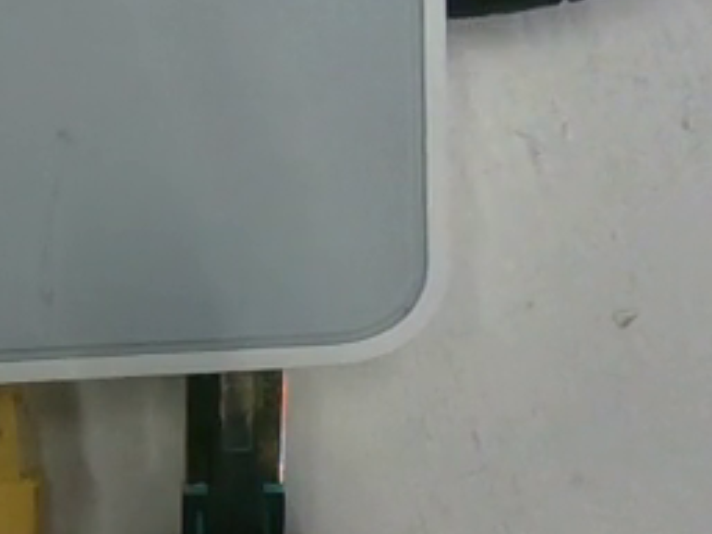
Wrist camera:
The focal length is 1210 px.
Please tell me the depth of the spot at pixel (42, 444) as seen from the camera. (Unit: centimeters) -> The depth is 14.3 centimeters.
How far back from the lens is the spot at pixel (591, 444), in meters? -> It's 0.154 meters away.
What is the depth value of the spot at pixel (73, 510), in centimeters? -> It's roughly 14.4 centimeters from the lens.
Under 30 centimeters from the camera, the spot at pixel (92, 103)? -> Yes.
